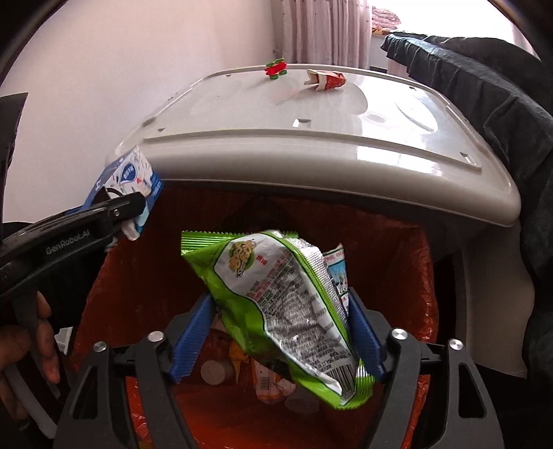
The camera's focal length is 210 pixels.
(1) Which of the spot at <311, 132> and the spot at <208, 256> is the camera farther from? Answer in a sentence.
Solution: It would be the spot at <311, 132>.
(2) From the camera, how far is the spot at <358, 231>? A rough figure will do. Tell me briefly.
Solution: Maybe 8 inches.
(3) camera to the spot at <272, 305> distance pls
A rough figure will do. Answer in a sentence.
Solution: I'd say 4 inches.
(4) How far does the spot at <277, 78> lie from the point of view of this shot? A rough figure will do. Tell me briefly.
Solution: Somewhere near 14 inches.
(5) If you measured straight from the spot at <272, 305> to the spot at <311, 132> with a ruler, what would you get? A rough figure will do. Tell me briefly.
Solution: About 7 inches, straight-line.
